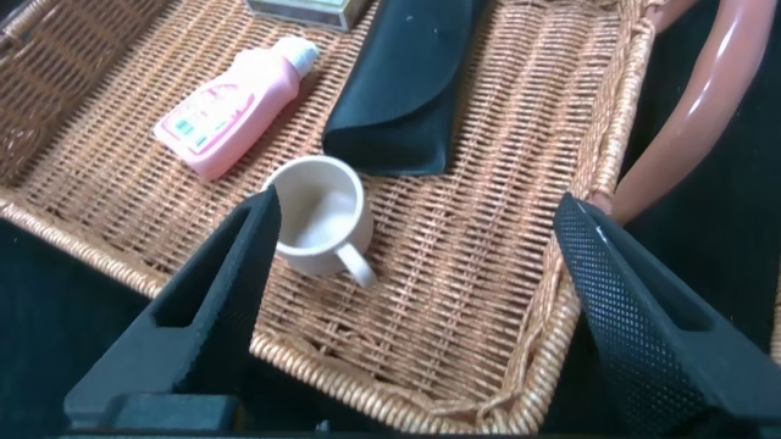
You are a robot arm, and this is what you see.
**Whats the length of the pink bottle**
Roughly 4.5 inches.

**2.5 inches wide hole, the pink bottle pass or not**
yes

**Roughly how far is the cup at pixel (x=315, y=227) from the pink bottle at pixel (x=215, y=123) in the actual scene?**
That's roughly 3.8 inches.

